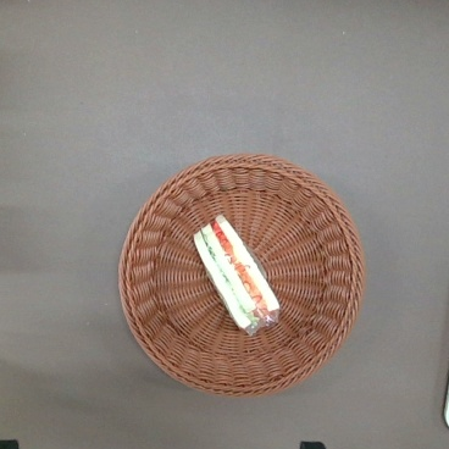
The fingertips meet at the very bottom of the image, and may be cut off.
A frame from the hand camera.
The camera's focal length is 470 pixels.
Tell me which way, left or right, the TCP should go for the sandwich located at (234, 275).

right

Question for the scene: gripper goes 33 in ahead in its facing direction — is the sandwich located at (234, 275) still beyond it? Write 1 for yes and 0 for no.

0

